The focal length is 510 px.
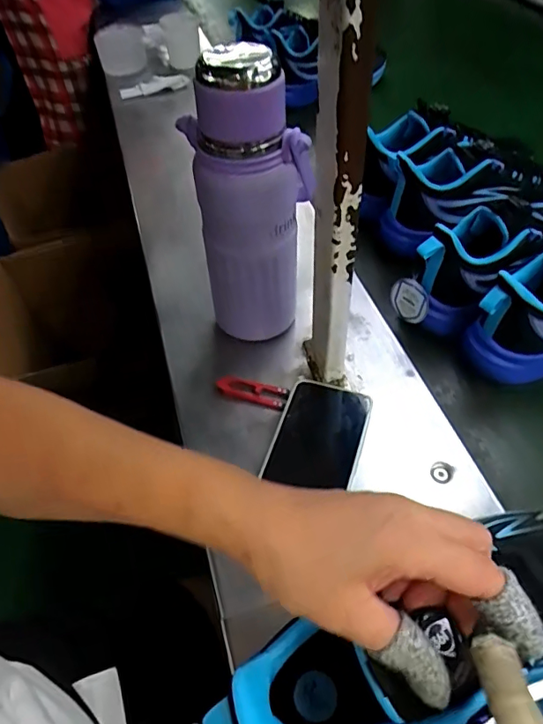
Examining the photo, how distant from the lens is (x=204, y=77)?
37.1cm

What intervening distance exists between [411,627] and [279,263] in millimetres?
316

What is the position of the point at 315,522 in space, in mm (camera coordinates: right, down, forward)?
(20, 72, 230)

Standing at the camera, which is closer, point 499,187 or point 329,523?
point 329,523

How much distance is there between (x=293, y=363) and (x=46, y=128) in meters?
1.35

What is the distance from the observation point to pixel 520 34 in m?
1.03

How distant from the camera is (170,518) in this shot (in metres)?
0.24

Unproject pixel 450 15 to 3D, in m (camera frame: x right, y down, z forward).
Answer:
(0.365, -0.705, 1.038)

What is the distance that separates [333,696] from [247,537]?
0.15 m

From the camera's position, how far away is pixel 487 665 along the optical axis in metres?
0.22

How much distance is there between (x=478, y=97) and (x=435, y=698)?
120.5 cm

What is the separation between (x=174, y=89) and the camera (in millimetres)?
924

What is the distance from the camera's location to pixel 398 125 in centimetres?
67.0

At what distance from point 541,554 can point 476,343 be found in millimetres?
232

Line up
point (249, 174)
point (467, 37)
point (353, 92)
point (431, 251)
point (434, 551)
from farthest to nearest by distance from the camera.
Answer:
point (467, 37) > point (431, 251) > point (249, 174) > point (353, 92) > point (434, 551)

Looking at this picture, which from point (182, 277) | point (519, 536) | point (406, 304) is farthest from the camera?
point (182, 277)

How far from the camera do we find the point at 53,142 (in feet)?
4.74

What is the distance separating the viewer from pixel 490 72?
3.557 feet

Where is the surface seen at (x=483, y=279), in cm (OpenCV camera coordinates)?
(21.2, -8.3, 51.2)

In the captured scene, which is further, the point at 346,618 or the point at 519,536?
the point at 519,536

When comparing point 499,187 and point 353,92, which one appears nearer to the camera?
point 353,92

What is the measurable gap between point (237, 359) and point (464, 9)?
0.94 metres

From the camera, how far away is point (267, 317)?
0.51 meters
